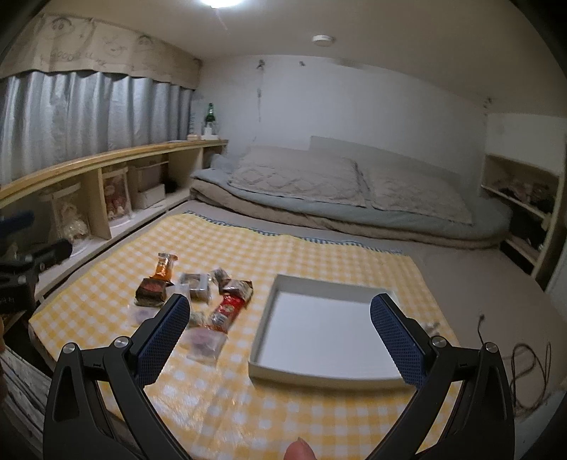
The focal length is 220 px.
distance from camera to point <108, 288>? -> 411 mm from the camera.
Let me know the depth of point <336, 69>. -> Its depth is about 1062 mm.
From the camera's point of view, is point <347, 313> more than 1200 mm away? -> No.
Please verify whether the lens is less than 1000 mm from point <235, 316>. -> Yes.
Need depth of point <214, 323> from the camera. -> I'd estimate 396 mm.
